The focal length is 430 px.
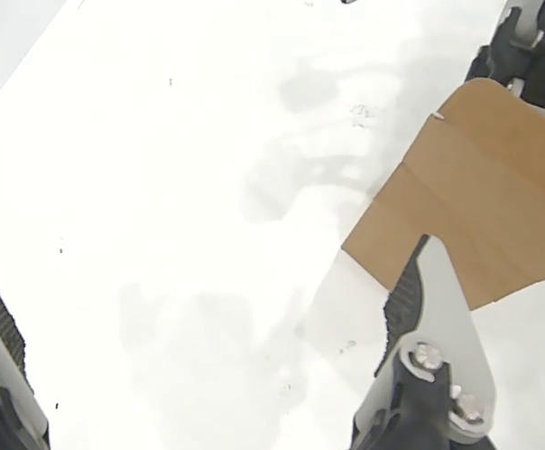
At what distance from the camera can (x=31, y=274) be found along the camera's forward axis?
0.29 m

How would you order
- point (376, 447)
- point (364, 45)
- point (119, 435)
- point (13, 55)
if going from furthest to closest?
point (13, 55) → point (364, 45) → point (119, 435) → point (376, 447)

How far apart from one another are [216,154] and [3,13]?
4.686 feet

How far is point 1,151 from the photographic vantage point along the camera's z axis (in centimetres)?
33.1

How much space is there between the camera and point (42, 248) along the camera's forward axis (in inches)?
11.93

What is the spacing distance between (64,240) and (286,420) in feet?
0.66

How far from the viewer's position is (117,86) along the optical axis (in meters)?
0.37

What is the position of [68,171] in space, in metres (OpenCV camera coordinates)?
(-0.166, -0.044, 0.330)

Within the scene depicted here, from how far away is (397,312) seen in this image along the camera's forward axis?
117mm

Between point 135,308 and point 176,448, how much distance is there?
0.09 meters

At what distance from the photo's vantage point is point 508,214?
211 millimetres

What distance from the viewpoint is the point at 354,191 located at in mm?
350

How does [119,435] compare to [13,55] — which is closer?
[119,435]

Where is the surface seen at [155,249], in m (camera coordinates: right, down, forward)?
(-0.086, 0.019, 0.314)

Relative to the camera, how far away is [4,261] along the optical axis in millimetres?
295

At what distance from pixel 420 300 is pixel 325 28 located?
0.36 meters

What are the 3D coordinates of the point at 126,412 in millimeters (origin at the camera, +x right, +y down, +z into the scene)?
(-93, 122, 268)

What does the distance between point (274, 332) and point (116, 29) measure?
12.42 inches

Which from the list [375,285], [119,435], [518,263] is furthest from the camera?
[375,285]

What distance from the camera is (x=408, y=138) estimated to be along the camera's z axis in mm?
374

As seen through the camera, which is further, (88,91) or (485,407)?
(88,91)

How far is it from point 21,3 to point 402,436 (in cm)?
170.6

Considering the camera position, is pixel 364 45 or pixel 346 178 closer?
pixel 346 178
